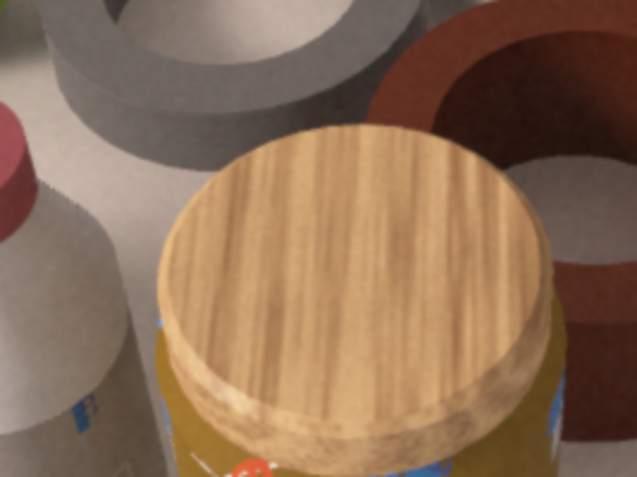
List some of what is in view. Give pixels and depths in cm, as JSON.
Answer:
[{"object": "bottle", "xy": [10, 366], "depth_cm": 33.9}]

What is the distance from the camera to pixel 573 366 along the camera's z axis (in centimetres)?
40.9

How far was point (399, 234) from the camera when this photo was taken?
29.2cm

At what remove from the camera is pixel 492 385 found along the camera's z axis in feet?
0.90

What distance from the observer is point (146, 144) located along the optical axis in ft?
1.62

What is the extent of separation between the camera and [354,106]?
1.612 ft
